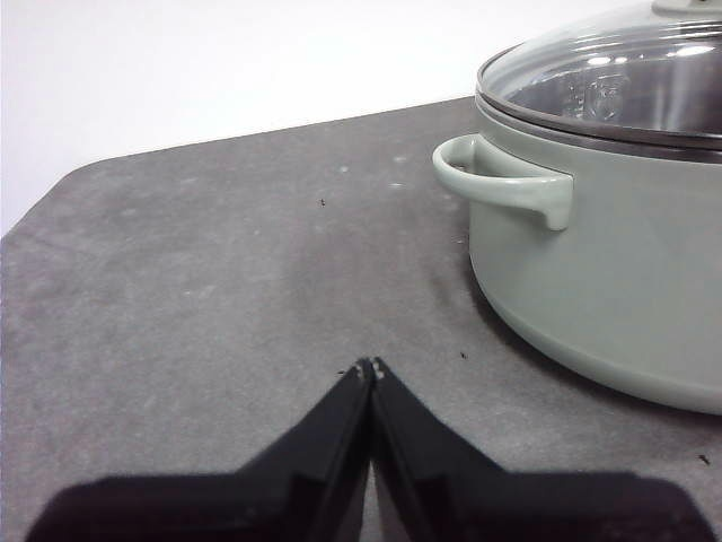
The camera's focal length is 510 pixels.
distance from camera to the steamer at 610,283 (mm)? Leave out the unit.
217
Please tell me the depth of point 639,194 as seen from the camera. Report lengths in mm. Leave out the unit.
191
Estimate how far from the lens point 447,399 is. Report lengths in mm. Leave out the unit.
278
Is the gap between the camera and point 153,141 smaller than 1200 mm? Write 1 for yes and 0 for no.
1
how far between point 300,332 and the steamer at 610,283
Report lengths in mm. Leave out the unit.
198
How far does point 54,54 lie from the point of view of this shot (mm)? Leave out the unit.
665
In this picture, how far from the camera is point 176,94 (mm)? Leave out the unit.
714
the depth at point 452,259 (mm)? Leave out the unit.
393
